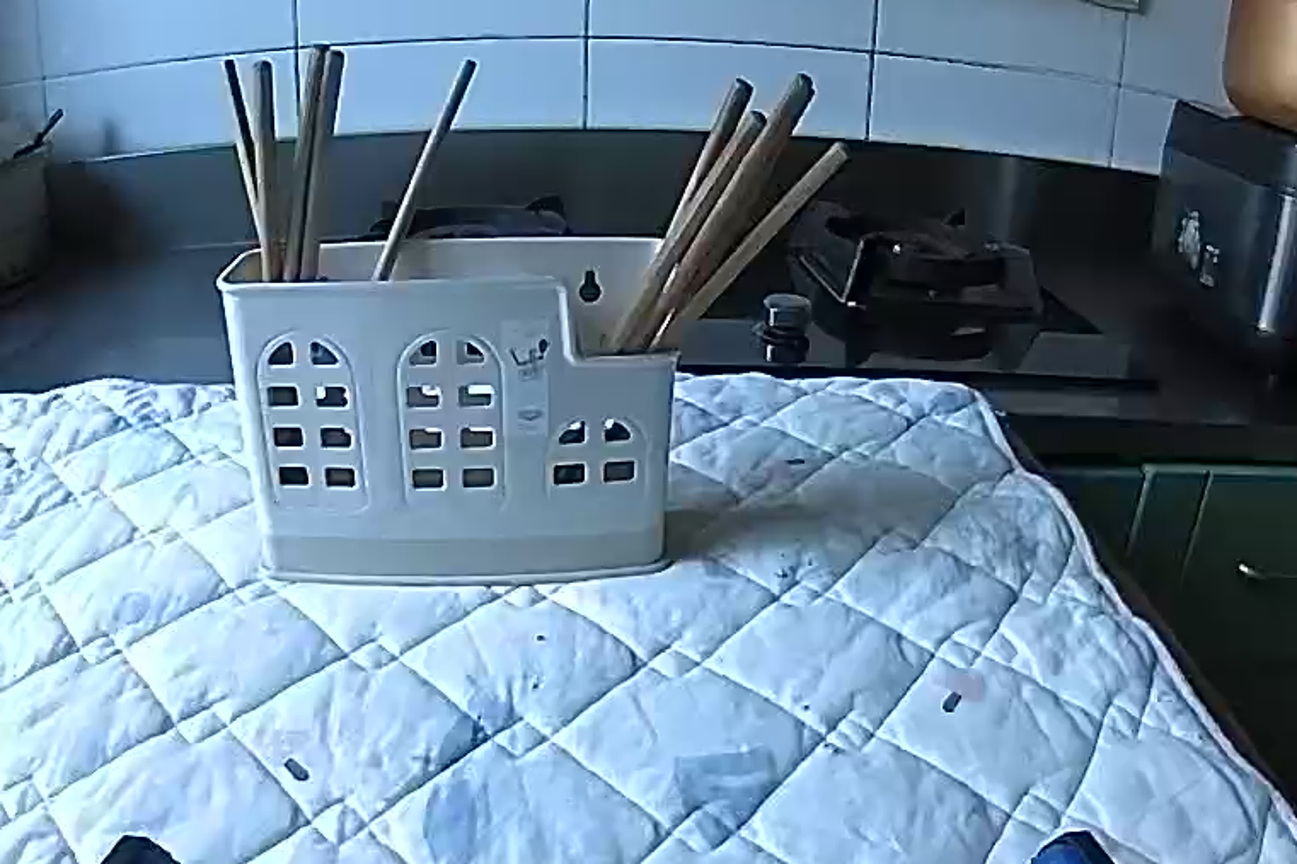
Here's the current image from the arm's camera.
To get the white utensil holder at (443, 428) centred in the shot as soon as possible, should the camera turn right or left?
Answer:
Left
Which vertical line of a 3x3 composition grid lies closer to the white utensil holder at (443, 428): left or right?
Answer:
Left
